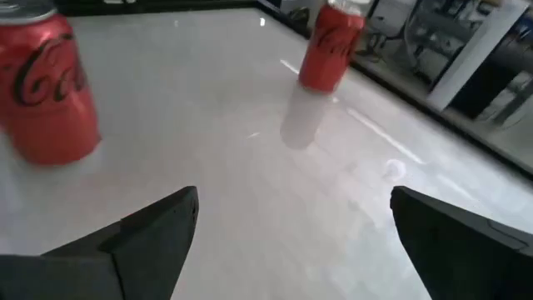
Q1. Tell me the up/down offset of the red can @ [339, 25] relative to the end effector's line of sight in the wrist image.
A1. Up 0.084 m

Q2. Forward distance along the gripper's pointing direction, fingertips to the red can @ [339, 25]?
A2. 0.277 m

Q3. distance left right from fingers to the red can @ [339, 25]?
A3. Right 0.075 m

